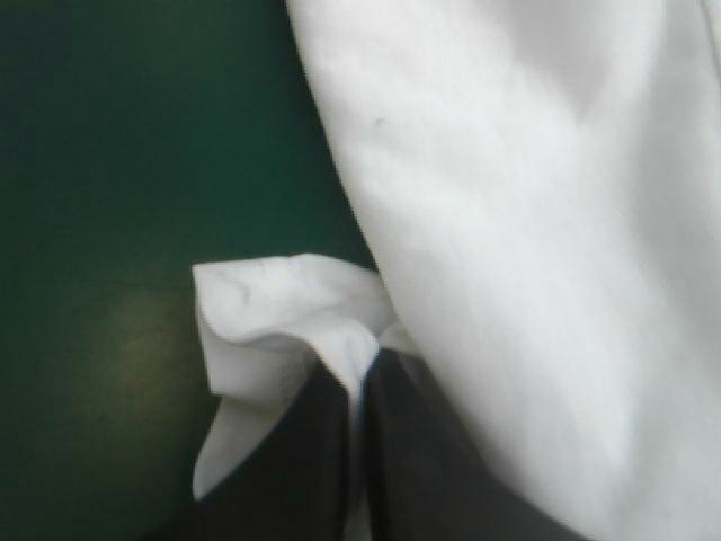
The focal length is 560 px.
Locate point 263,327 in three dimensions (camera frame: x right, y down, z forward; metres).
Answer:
(-0.019, 0.018, 0.116)

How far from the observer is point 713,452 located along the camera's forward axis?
115 mm

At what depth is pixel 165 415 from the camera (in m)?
0.120

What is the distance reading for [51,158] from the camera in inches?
4.94

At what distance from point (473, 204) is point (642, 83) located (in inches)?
1.94

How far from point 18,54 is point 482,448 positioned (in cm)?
13.3

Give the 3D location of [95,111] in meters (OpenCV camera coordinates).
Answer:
(-0.058, -0.029, 0.126)

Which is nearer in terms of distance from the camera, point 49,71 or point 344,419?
point 344,419

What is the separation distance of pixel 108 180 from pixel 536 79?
0.099m

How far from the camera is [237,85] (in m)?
0.125

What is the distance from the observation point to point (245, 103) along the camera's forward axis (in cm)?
12.4

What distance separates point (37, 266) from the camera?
4.88 inches

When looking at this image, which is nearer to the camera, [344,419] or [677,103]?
[344,419]

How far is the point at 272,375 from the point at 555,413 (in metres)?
0.059

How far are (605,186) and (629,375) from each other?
42mm

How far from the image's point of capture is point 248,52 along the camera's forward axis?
4.93 inches

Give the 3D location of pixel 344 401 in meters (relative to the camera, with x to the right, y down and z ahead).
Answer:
(-0.002, 0.027, 0.094)

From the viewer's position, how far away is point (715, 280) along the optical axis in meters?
0.119

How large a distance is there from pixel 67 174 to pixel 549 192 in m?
0.108

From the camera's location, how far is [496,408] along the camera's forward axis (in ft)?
0.375
